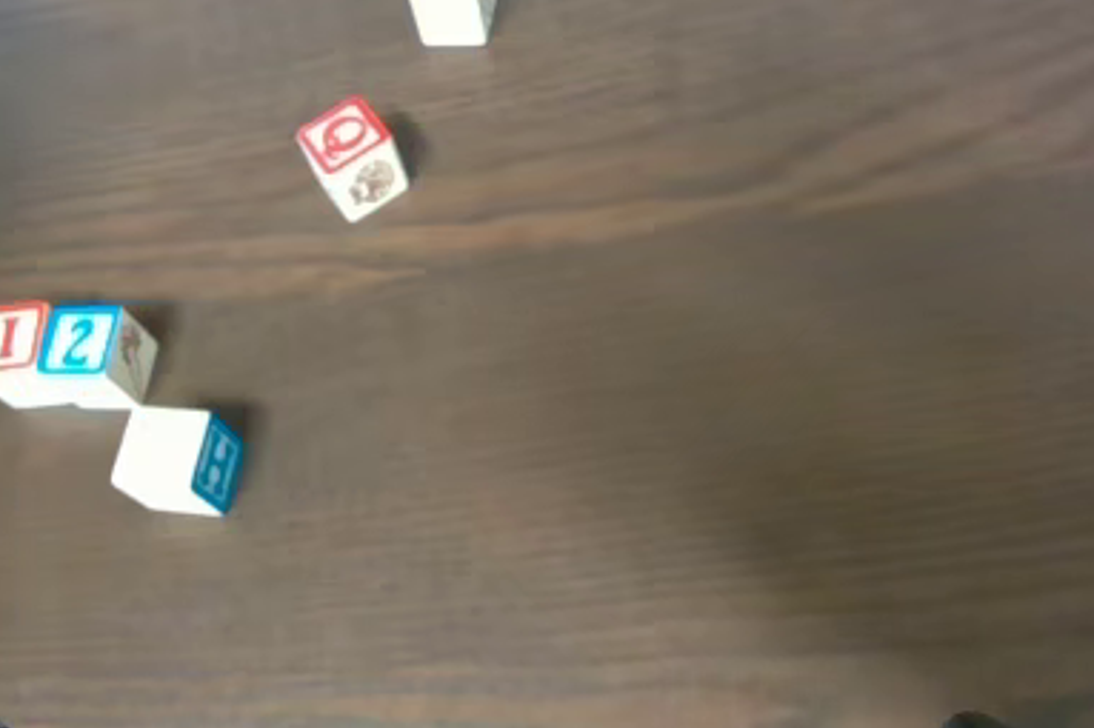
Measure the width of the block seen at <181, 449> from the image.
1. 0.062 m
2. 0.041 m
2
